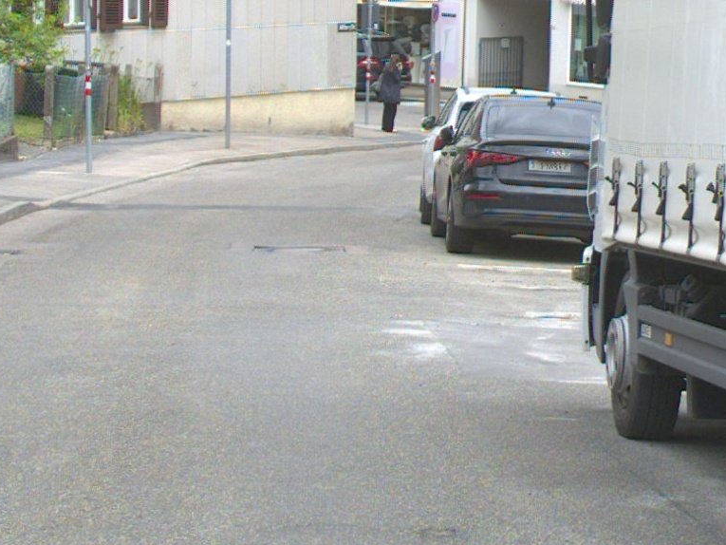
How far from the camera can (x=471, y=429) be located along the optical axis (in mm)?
14378

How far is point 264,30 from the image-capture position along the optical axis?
6038cm

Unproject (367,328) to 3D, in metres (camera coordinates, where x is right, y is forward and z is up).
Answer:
(0.03, 19.90, -0.34)

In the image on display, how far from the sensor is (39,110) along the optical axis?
4589cm

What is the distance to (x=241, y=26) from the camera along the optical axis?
197ft

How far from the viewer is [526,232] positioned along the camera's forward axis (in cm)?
2858

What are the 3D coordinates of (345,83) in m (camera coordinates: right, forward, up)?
(-0.33, 62.62, 3.63)

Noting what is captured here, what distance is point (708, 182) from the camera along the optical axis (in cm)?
1186

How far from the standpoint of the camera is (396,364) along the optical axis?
57.5 ft

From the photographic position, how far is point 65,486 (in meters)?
12.3

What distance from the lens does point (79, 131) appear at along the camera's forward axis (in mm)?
49700
